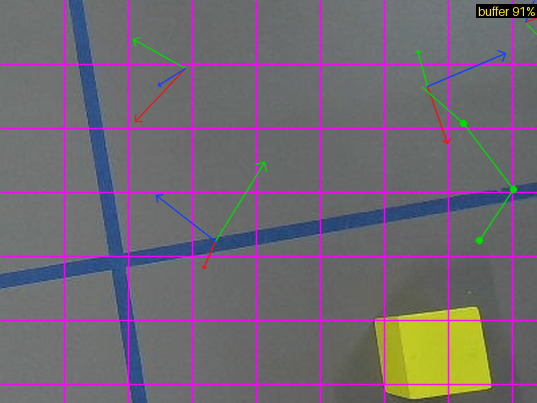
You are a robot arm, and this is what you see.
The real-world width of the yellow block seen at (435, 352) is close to 65mm.
